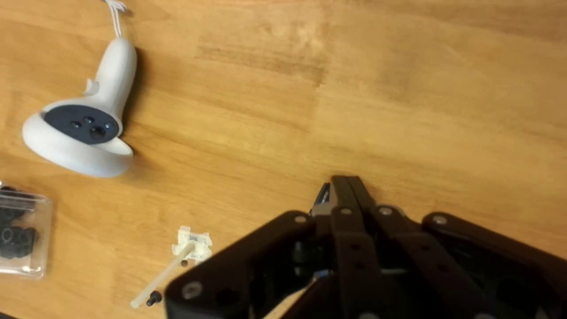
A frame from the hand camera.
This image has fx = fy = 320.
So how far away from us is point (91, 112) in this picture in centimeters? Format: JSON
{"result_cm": 32.2}

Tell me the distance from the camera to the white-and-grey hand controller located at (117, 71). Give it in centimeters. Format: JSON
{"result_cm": 32.3}

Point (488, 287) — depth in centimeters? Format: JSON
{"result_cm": 10.5}

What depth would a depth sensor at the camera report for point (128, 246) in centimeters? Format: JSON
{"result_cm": 38.7}

